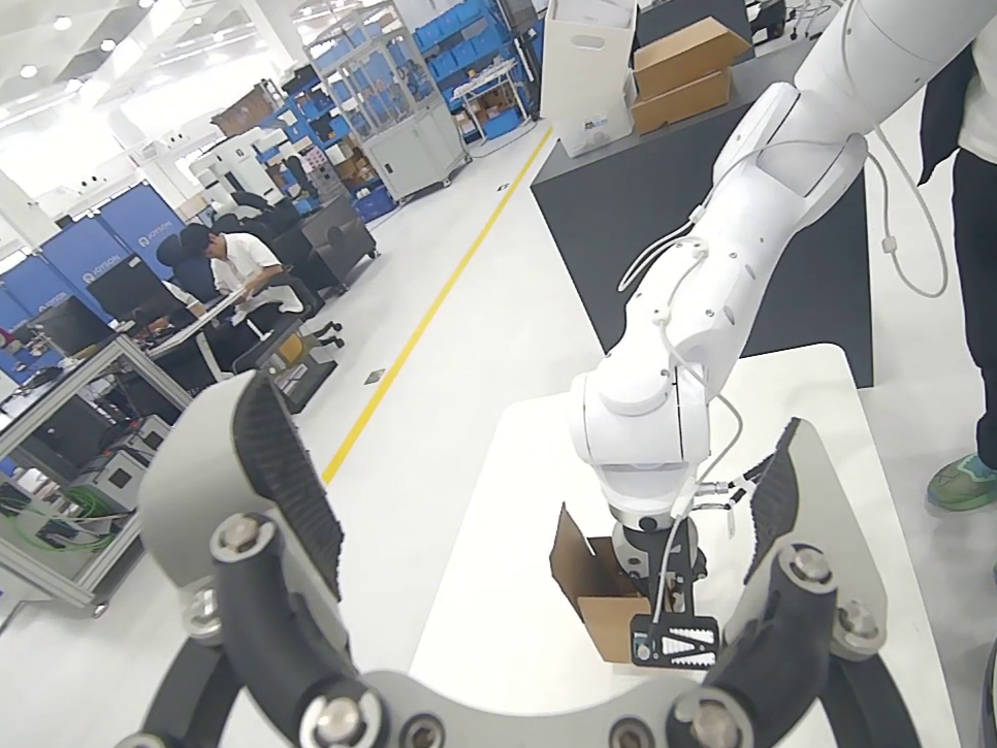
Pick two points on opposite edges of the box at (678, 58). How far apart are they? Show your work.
True size ≈ 21.9 cm
Edge pixels: (636, 77), (736, 34)
Size in pixels = √((736 − 636)² + (77 − 34)²) = 109 px
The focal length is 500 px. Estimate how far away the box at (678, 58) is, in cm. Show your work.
Depth = focal length × true size ÷ size in pixels = 500 × 21.9 ÷ 109 = 100.5 cm
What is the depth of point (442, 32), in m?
6.08
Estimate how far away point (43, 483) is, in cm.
268.4
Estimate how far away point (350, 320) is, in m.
3.98
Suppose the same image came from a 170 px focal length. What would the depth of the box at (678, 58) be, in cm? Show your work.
Depth = focal length × true size ÷ size in pixels = 170 × 21.9 ÷ 109 = 34.2 cm
